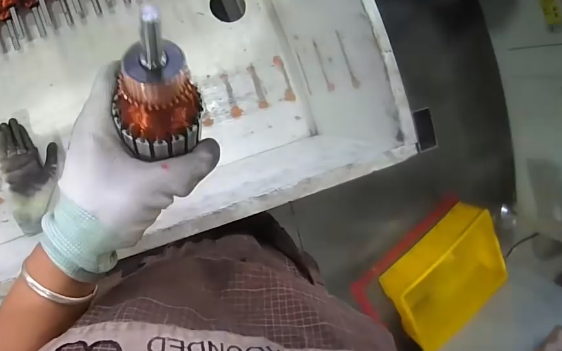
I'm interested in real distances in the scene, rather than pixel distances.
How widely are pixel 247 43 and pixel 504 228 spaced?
1841 mm

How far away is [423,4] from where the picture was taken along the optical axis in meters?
1.580

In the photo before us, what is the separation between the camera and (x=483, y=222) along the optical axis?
1586mm

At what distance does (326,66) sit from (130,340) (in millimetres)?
536

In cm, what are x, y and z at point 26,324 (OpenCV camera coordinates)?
(-16.5, 9.9, 21.0)

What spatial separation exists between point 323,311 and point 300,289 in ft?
0.094

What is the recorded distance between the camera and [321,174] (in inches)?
18.03

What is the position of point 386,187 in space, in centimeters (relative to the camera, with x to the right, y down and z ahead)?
(41.5, 3.7, 151.1)

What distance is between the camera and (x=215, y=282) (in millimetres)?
302

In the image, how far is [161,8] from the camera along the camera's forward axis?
0.677 metres

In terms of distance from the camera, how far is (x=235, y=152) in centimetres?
74.7

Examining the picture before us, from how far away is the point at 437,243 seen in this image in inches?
62.54

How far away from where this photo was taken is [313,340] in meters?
0.251

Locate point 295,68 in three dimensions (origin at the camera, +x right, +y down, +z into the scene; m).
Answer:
(0.036, -0.205, 0.755)

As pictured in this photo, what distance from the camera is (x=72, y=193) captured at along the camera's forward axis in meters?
0.208
